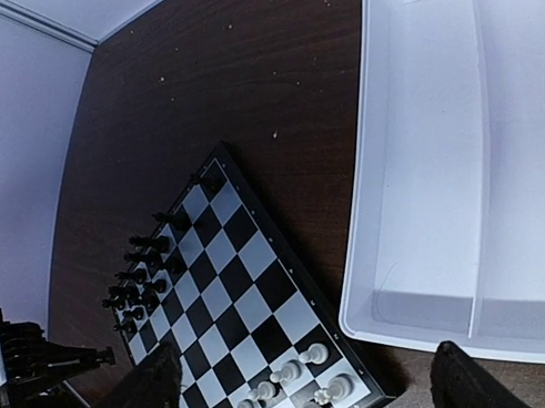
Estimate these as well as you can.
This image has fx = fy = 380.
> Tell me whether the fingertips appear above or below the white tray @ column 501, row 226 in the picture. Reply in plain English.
In the picture, the fingertips are below the white tray @ column 501, row 226.
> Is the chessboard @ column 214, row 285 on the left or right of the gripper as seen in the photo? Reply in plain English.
To grasp the chessboard @ column 214, row 285, the jaws have to slide left.
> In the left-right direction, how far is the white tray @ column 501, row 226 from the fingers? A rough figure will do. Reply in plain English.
The off-center distance of the white tray @ column 501, row 226 from the gripper centerline is 5 inches right.
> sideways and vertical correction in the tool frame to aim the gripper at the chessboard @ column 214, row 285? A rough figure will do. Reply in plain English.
To center the chessboard @ column 214, row 285 on the tool axis, the gripper moves 3 inches left and 6 inches down.
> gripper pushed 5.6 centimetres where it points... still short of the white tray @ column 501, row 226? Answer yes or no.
Yes
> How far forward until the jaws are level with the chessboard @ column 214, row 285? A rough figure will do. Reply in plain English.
The axial distance from the jaws to the chessboard @ column 214, row 285 is 8 inches.
